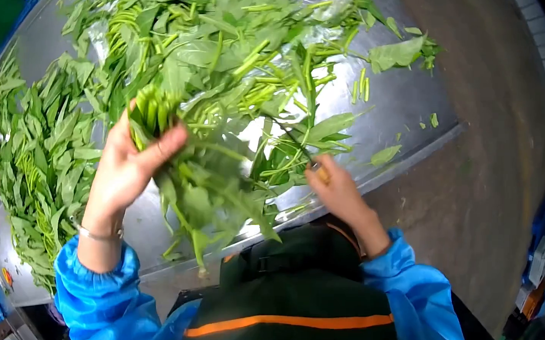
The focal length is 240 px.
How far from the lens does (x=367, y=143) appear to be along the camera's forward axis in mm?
493

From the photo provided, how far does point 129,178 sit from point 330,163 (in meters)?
0.289

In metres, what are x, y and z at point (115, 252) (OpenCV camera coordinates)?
(-0.176, 0.097, 0.212)

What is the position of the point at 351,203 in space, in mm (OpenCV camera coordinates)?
(122, 50, 341)

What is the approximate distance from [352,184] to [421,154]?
281 mm

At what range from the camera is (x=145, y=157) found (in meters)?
0.181

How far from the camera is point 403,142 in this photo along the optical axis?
48.5 cm

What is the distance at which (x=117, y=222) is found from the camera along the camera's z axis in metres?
0.203

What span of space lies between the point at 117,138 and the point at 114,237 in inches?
4.53

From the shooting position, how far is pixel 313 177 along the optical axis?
1.243 ft

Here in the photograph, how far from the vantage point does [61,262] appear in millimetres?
183

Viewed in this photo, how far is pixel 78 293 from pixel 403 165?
0.628 metres

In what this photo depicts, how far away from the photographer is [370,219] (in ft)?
1.097

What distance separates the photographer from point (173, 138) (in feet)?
0.645

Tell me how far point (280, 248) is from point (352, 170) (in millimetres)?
241

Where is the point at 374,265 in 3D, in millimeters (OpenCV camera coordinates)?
(167, 145, 321)

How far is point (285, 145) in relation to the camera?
48.4cm
